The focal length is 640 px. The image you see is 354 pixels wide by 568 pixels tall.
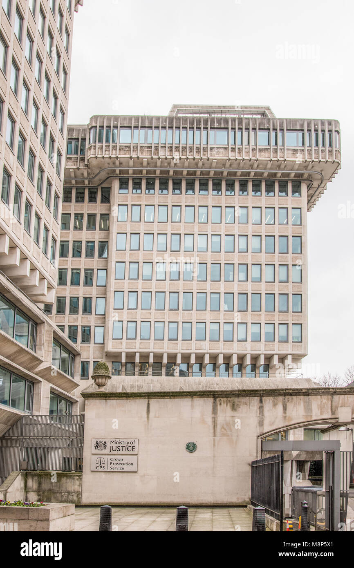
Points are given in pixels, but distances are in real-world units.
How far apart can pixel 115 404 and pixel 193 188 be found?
38764 millimetres

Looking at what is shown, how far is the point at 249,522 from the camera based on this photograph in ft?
65.2

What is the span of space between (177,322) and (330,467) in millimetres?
44502

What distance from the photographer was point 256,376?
2320 inches

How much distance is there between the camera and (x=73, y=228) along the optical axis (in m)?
63.1

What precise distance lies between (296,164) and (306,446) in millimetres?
47611

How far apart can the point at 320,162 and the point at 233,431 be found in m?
39.4

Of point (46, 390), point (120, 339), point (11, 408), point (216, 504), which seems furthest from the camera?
point (120, 339)

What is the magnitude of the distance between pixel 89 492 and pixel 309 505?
9856 mm

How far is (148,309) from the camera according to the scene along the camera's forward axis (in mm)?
59125

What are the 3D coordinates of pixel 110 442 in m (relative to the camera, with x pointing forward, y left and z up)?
(26.28, 2.71, -6.48)

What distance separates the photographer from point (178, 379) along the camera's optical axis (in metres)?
51.7

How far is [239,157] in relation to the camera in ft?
197

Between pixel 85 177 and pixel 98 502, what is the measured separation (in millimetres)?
42577

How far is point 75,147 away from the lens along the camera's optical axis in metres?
62.5

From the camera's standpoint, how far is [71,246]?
6272 centimetres

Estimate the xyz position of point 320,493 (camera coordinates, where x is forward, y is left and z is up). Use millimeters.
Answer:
(18219, -4062, -5933)

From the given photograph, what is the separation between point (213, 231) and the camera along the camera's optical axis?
6091 centimetres

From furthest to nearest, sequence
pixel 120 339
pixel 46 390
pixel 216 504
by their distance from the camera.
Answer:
pixel 120 339 → pixel 46 390 → pixel 216 504

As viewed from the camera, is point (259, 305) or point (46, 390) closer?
point (46, 390)

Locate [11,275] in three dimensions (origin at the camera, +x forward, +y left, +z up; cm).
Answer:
(3538, 908, 46)

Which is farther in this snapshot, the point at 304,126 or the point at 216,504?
the point at 304,126
